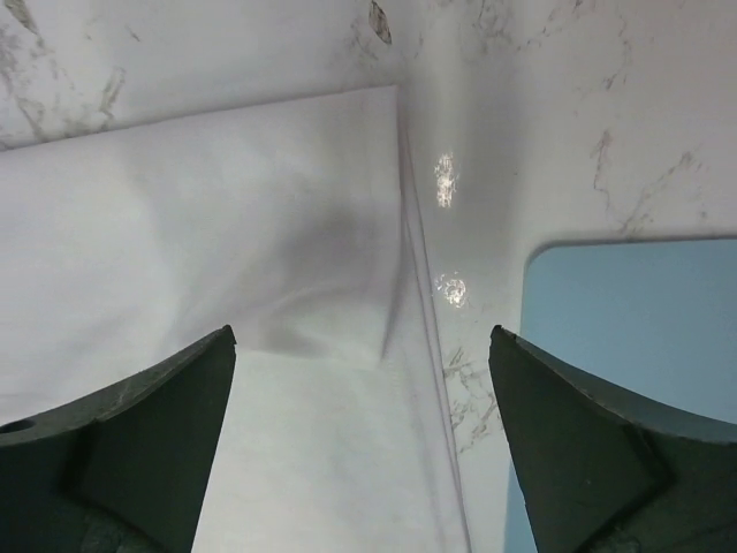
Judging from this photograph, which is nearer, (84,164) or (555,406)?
(555,406)

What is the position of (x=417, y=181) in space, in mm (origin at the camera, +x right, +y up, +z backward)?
(20, 37, -173)

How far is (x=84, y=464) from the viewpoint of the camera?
0.070 meters

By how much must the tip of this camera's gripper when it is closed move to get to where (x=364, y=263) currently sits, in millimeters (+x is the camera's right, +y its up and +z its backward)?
(1, 27, -38)

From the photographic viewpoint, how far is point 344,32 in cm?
15.5

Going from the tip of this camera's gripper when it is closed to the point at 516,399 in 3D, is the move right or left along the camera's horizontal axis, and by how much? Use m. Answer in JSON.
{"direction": "right", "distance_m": 0.043}

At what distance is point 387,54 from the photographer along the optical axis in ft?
0.515

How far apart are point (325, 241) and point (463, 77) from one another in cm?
8.0

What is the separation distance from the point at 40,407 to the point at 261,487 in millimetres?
119

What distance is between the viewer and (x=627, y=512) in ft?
0.235

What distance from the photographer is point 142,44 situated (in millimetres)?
160

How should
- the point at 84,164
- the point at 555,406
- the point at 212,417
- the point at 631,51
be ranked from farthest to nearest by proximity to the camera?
1. the point at 84,164
2. the point at 631,51
3. the point at 212,417
4. the point at 555,406

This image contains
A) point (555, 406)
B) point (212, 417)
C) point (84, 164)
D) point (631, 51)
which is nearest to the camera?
point (555, 406)

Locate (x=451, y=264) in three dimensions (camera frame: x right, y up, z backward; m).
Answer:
(0.035, 0.005, -0.185)

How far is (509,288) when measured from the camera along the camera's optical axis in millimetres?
187

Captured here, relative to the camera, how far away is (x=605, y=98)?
15.8 cm

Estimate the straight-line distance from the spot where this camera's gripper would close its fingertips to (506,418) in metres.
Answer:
0.051

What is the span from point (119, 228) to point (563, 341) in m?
0.195

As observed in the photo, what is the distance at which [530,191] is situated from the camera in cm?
17.2

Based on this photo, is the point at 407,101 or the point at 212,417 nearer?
the point at 212,417

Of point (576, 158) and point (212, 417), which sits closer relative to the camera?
point (212, 417)

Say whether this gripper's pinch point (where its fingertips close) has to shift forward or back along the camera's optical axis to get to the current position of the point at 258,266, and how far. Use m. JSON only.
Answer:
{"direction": "forward", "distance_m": 0.041}

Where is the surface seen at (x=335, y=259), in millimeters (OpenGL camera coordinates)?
(-13, 7, -187)

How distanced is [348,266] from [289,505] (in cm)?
14.2

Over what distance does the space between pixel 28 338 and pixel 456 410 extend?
20.5 cm

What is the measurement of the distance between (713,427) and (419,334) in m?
0.131

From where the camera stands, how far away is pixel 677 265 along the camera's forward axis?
178 mm
